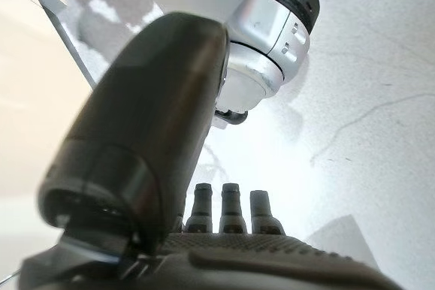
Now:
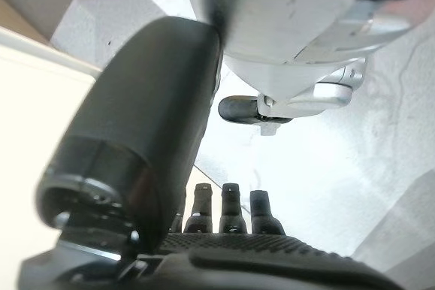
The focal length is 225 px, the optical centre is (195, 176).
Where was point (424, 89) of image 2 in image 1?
[368, 136]
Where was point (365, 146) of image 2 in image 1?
[300, 173]
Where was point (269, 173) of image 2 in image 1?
[205, 171]
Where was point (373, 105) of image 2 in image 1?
[319, 136]
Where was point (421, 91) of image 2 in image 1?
[366, 137]
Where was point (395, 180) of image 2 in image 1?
[316, 214]
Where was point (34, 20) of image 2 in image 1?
out of view
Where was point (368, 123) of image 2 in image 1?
[309, 152]
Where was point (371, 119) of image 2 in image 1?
[313, 149]
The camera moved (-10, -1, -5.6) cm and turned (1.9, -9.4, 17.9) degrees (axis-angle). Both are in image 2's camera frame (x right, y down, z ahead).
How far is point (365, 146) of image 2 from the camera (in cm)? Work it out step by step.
Match in image 1: (300, 173)
Lens distortion: small
Corrected for the turn = (300, 173) rotated by (-1.9, 9.4, -17.9) degrees = (343, 139)
Parallax in x = 343 - 365 = -22 px
Pixels from centre = 343 - 195 = 148 px
Depth = (focal length × move right - pixels from centre × move ahead) / parallax = (225 × (-10) - 148 × (-5.6)) / (-22) = (-2250 - (-828.8)) / (-22) = -1421.2 / (-22) = 64.6 cm
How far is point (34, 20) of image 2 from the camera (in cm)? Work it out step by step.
Match in image 1: out of view, so can't triangulate
Depth by eye ≈ 88.9 cm
